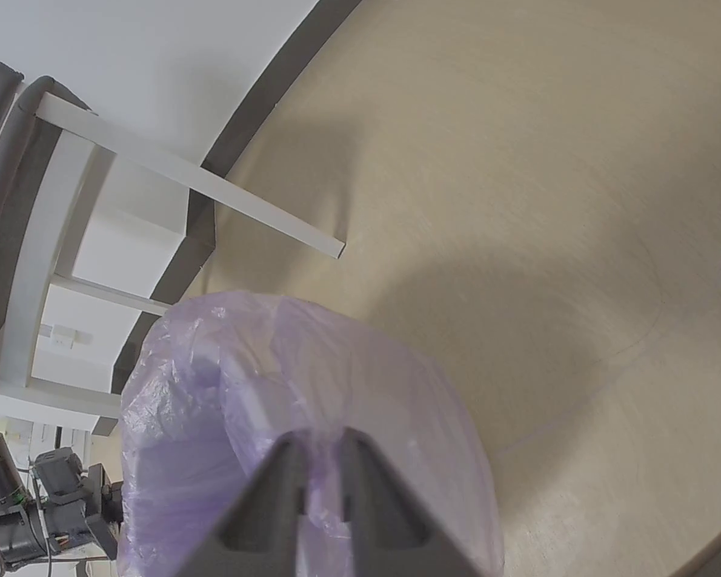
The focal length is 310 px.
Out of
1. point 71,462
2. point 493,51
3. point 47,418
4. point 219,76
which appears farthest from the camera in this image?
point 47,418

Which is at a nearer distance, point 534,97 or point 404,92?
point 534,97

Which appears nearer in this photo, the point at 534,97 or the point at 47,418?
the point at 534,97

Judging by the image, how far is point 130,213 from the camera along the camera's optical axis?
0.65 meters

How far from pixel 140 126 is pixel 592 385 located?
1.13 meters

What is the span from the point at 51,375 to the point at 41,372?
0.04m

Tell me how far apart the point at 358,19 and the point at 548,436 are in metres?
0.97

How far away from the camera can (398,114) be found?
18.52 inches

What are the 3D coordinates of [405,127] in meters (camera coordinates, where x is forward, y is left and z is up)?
(0.453, -0.075, 0.247)

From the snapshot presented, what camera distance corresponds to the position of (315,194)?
56.0 cm

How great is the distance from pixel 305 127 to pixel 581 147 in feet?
1.92

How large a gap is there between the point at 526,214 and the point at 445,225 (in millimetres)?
94

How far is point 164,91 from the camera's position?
686mm

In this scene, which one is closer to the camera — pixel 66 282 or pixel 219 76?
pixel 66 282

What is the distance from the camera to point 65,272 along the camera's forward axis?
1.606ft

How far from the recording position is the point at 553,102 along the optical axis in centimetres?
30.2

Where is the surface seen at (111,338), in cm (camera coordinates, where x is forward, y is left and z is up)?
(94.8, 91.8, -20.1)

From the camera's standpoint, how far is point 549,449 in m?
0.23

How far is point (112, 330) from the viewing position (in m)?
0.92

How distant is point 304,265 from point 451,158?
0.28 metres

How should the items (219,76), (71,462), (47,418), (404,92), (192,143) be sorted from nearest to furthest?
(71,462)
(404,92)
(219,76)
(192,143)
(47,418)

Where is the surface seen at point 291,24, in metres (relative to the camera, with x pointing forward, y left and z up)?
(0.696, 0.175, 0.742)

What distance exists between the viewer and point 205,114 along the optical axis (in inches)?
31.06
